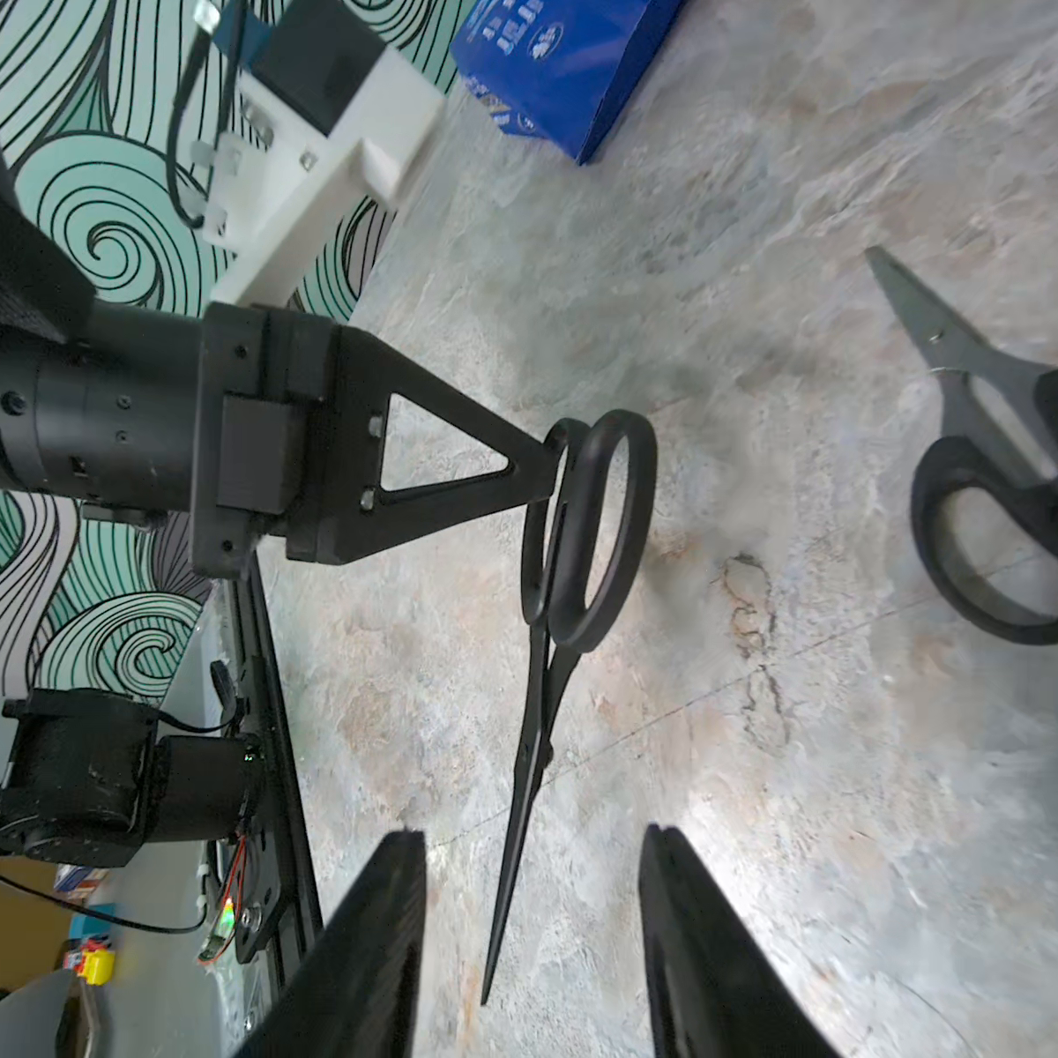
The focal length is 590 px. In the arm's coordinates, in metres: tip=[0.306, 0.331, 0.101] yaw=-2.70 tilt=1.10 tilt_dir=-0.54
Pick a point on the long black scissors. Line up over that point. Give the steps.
Long black scissors: at (1054, 398)
Spot straight below the gripper: (799, 827)
Error right in the picture ≈ 0.073 m
Error up in the picture ≈ 0.087 m
Picture right, in the arm's axes = (cos(yaw), sin(yaw)) = (cos(-2.70), sin(-2.70)) = (-0.904, -0.427)
Picture up, in the arm's axes = (-sin(yaw), cos(yaw)) = (0.427, -0.904)
Move = error right · picture right + error up · picture up = 0.073 · (-0.904, -0.427) + 0.087 · (0.427, -0.904) = (-0.029, -0.110) m
New position = tip + move = (0.306, 0.331) + (-0.029, -0.110) = (0.277, 0.221) m
Length of the move = √((-0.029)² + (-0.110)²) = 0.114 m
Lined up already (within 0.02 m)? 0.114 ≥ 0.02, so no
